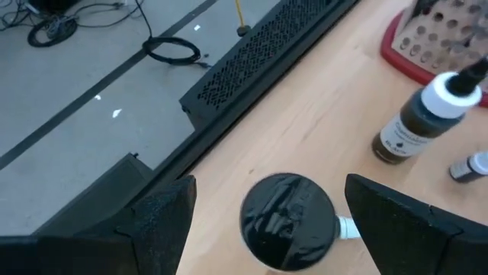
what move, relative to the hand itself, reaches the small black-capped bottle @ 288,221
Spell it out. one centimetre to the right, two centimetres down, zero centimetres back
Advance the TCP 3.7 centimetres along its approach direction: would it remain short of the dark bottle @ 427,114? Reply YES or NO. YES
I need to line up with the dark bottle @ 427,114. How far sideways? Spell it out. eleven centimetres to the right
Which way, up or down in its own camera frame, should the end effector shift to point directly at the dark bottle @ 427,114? up
